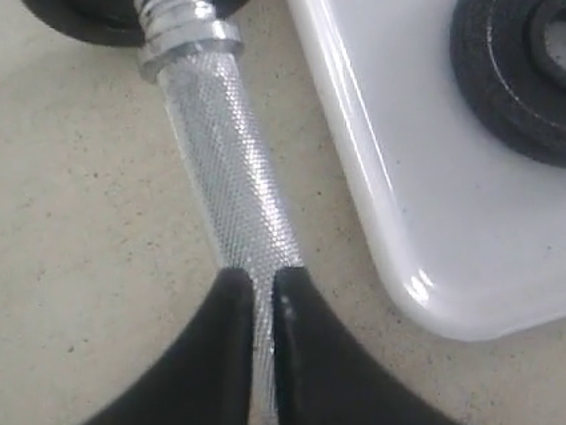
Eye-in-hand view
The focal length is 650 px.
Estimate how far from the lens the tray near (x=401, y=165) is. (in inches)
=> 9.7 in.
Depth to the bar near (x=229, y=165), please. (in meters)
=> Close to 0.183 m.
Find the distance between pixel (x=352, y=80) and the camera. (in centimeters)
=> Somewhere near 25.1 cm.
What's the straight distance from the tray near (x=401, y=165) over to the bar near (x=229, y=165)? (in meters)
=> The distance is about 0.087 m.
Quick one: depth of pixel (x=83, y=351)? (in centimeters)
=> That's 22.6 cm.
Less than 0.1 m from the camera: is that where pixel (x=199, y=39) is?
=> No.
